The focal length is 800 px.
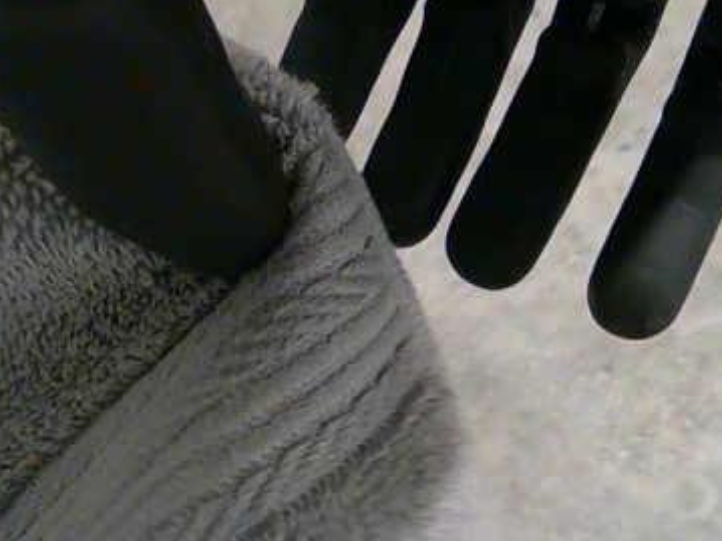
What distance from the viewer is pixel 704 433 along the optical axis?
0.584 metres

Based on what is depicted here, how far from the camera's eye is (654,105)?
577 mm

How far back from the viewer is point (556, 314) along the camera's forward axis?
61.5cm

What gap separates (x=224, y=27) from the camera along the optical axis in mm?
678

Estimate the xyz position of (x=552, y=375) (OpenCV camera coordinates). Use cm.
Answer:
(15.2, 8.3, 62.1)

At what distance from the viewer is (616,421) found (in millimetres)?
607

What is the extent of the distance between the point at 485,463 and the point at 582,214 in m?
0.217

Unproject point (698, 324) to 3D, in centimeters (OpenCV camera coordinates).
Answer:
(25.1, 4.0, 57.7)

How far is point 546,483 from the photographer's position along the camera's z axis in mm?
632

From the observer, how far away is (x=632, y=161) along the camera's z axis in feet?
1.924

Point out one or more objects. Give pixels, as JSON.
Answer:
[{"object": "towel", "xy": [57, 519]}]

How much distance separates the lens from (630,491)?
0.609 metres
